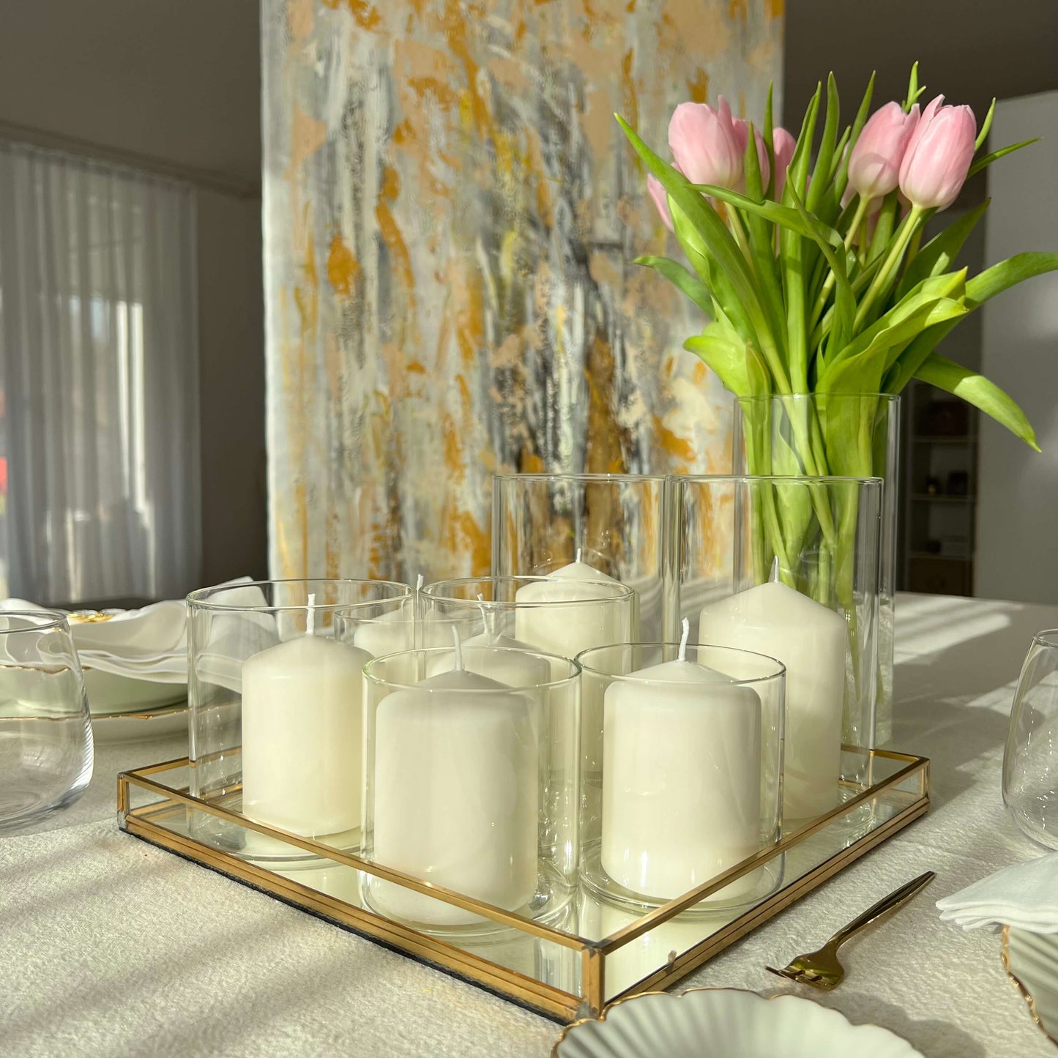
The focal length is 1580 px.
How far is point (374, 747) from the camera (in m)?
0.691
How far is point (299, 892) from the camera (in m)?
0.701
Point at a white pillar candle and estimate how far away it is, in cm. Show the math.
Location: (455, 794)
Edge pixels: (453, 924), (459, 661)
Apparent span = √((459 − 453)² + (924 − 661)²) = 263 px
Physical span ≈ 11.1 cm
Distance from the camera = focal length × physical span ÷ apparent span = 1580 × 11.1 ÷ 263 = 66.7 cm
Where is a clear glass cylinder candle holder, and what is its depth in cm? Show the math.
Location: (789, 608)
Edge pixels: (745, 478), (850, 789)
Apparent span = √((850 − 745)² + (789 − 478)²) = 328 px
Physical span ≈ 17.6 cm
Distance from the camera = focal length × physical span ÷ apparent span = 1580 × 17.6 ÷ 328 = 84.8 cm
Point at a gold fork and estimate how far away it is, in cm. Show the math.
Location: (826, 955)
Edge pixels: (791, 979), (930, 870)
Apparent span = √((930 − 791)² + (979 − 870)²) = 177 px
Physical span ≈ 7.4 cm
Distance from the camera = focal length × physical span ÷ apparent span = 1580 × 7.4 ÷ 177 = 66.1 cm
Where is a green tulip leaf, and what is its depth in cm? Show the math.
Location: (713, 247)
Edge pixels: (618, 114), (787, 389)
Apparent span = √((787 − 618)² + (389 − 114)²) = 323 px
Physical span ≈ 18.5 cm
Distance from the camera = focal length × physical span ÷ apparent span = 1580 × 18.5 ÷ 323 = 90.5 cm
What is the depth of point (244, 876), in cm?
72.5
